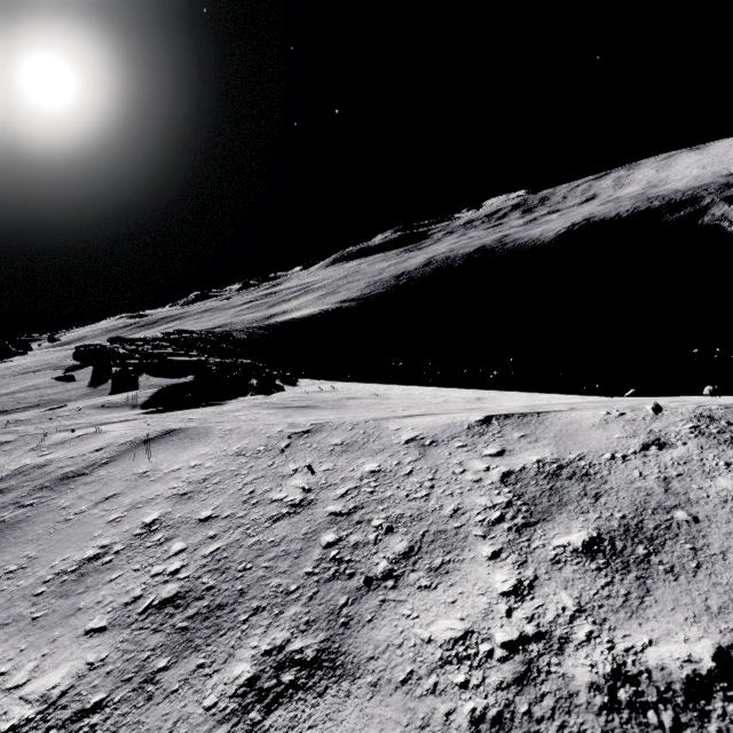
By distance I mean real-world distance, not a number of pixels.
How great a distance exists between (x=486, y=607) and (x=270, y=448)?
5.89ft

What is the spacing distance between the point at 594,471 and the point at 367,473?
1076mm

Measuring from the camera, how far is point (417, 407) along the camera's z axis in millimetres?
6191

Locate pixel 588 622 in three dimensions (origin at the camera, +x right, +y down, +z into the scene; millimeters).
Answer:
(596, 688, 985)

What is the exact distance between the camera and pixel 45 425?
5742mm

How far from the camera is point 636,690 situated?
816 millimetres

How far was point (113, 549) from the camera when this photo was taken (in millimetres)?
1810

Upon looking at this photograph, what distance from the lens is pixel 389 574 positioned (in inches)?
51.5

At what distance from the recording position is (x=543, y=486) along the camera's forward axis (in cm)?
159

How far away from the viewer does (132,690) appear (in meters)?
1.09

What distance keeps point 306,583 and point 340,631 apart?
10.5 inches

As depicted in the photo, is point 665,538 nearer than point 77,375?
Yes

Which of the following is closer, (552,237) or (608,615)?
(608,615)

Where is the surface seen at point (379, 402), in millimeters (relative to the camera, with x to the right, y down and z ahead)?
(238, 651, 6613)

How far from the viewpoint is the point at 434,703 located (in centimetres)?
88

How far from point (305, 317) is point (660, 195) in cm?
7579

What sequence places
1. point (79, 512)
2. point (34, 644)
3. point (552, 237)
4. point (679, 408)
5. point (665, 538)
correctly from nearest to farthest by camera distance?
point (665, 538) < point (34, 644) < point (679, 408) < point (79, 512) < point (552, 237)

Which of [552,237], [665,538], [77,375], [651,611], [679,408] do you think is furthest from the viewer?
[552,237]

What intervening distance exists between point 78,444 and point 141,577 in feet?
9.03

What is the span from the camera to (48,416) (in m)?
6.76

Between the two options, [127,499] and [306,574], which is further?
[127,499]

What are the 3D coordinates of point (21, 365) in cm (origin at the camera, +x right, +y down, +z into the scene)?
(-2174, -4, 2308)

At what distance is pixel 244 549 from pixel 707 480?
1893mm
